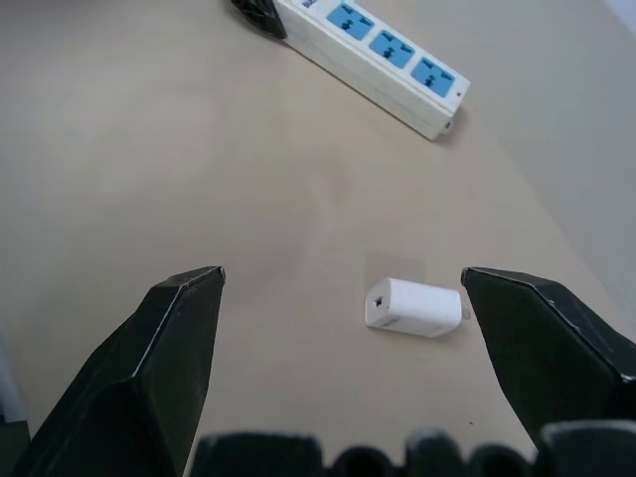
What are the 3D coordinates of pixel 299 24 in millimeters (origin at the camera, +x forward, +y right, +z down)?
(310, -11, -170)

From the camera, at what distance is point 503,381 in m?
0.085

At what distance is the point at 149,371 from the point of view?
6.0 cm

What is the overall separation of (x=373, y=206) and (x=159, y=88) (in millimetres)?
174

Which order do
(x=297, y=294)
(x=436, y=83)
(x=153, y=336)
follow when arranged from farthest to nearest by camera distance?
(x=436, y=83) > (x=297, y=294) > (x=153, y=336)

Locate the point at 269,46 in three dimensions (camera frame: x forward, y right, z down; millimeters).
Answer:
(328, -36, -162)

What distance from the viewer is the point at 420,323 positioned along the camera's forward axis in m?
0.230

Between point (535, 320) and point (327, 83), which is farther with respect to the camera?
point (327, 83)

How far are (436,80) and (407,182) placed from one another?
88 millimetres

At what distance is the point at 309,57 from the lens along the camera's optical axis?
0.333m

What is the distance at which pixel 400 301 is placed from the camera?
22.0 cm

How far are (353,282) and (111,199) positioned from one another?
0.157 meters

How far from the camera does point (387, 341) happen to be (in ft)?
0.809

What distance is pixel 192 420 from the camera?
0.074 m

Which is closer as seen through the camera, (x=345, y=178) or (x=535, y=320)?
(x=535, y=320)

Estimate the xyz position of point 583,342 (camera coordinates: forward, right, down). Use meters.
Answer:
(0.062, 0.043, 0.017)

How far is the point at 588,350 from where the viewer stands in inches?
2.40

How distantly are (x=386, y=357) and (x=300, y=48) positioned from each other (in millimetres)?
256

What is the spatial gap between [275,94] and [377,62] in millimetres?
83

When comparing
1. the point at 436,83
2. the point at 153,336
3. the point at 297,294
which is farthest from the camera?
the point at 436,83

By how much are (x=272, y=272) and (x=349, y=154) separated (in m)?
0.119

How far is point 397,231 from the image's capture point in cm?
28.8

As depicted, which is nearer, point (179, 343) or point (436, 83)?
point (179, 343)
